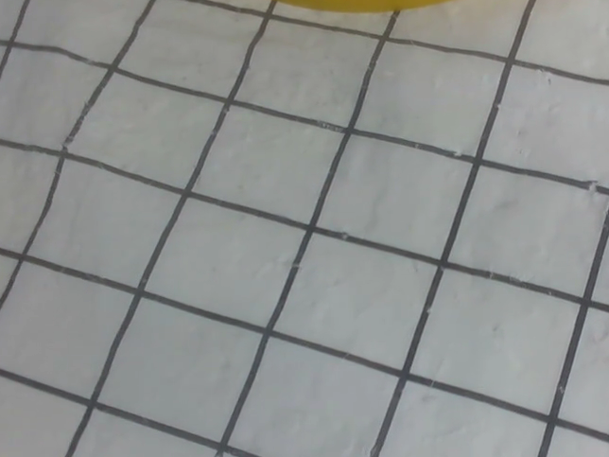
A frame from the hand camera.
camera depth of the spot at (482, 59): 31.7cm
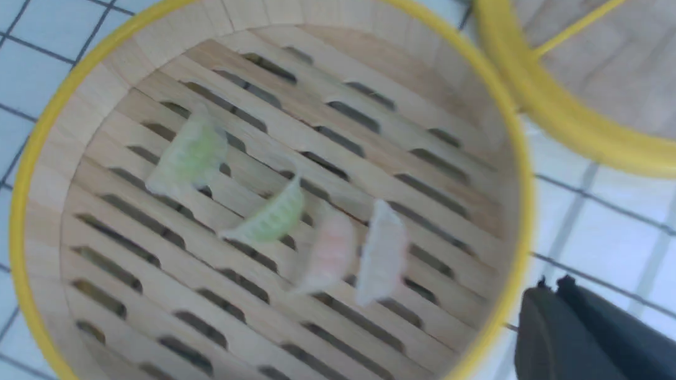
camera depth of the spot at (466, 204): 26.3cm
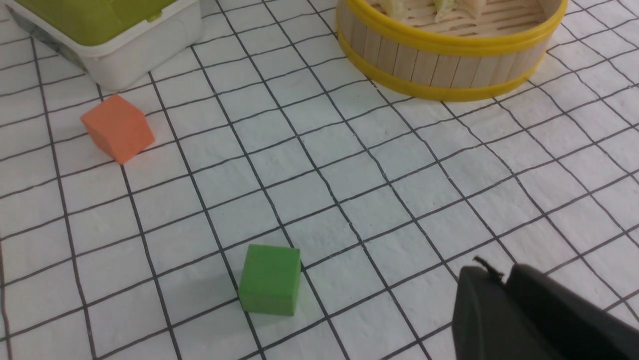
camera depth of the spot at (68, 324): 30.4cm
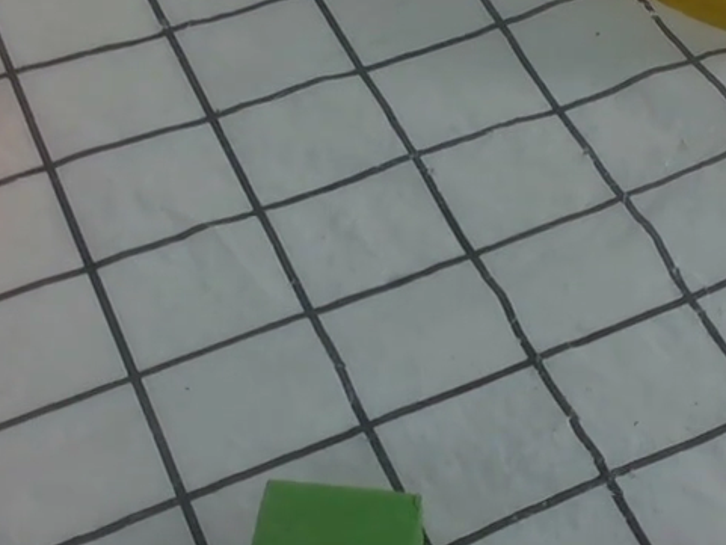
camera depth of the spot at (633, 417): 35.6cm
